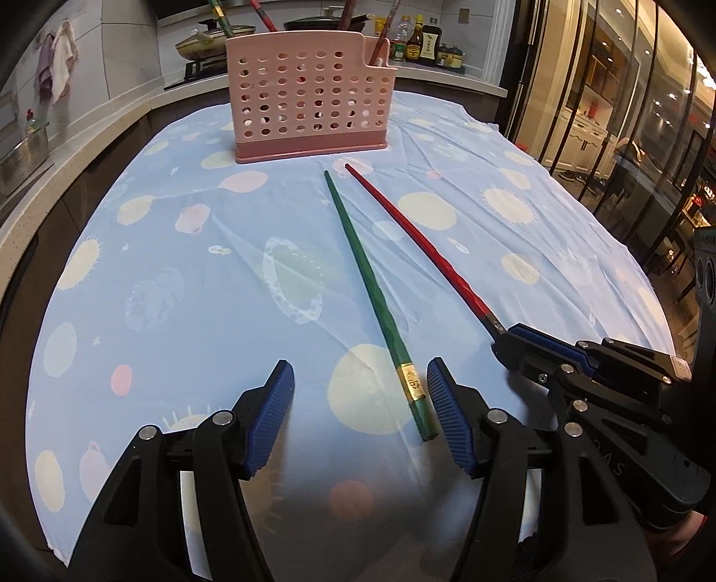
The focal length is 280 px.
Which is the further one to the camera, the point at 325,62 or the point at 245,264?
the point at 325,62

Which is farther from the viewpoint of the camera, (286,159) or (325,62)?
(286,159)

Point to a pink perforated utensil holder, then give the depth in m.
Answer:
(309,98), 0.231 m

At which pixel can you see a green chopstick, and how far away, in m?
(371,286), 0.166 m

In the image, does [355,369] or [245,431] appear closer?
[245,431]

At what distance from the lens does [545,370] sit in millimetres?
108

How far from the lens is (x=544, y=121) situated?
151.9cm

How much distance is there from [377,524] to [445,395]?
2.59 inches

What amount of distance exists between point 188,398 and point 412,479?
115mm

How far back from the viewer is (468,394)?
3.50 inches

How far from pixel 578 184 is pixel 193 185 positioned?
3714 mm

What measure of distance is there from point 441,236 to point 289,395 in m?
0.160

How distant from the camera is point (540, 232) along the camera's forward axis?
232 mm

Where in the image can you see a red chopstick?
(420,241)

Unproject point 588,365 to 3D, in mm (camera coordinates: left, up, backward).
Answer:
(-120, -39, -103)

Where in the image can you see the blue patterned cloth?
(178, 268)

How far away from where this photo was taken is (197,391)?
11.6cm

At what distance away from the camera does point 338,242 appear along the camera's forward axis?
0.191 metres

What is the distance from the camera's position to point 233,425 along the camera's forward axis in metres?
0.072

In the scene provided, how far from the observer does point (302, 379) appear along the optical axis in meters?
0.128

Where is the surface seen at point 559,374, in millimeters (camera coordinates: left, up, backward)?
(-93, -39, -98)
